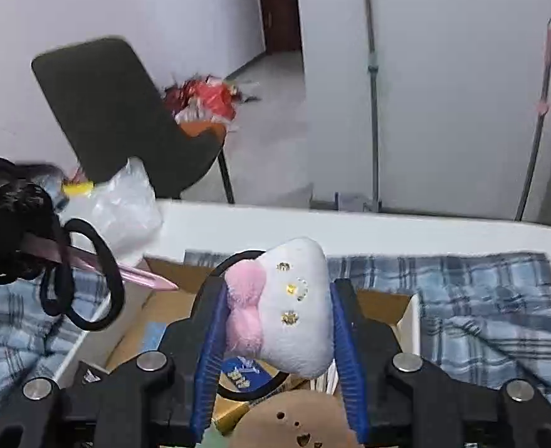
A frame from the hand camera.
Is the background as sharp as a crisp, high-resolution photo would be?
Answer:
No, it's soft and somewhat blurry.
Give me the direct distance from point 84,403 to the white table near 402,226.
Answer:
38.3 centimetres.
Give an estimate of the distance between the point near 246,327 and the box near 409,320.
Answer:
19.4 centimetres.
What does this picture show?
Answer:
A dark gripper holds a white and pink plush-looking item above an open cardboard box of assorted things, with a plaid cloth, a white table and a dark chair behind it.
